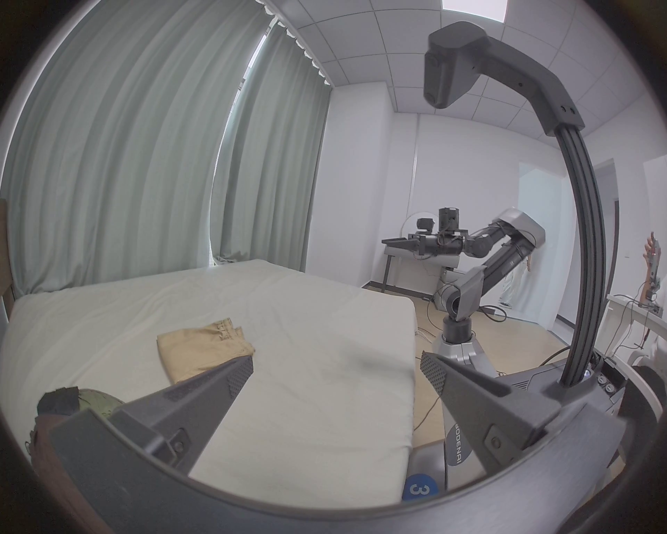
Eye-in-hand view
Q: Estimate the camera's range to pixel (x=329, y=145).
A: Measured from the camera, pixel (x=329, y=145) is 213.9 centimetres away.
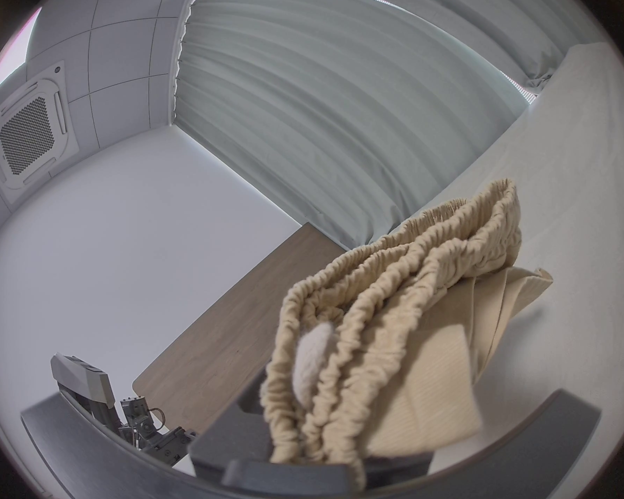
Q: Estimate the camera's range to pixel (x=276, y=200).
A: Measured from the camera, pixel (x=276, y=200) is 140.2 centimetres away.
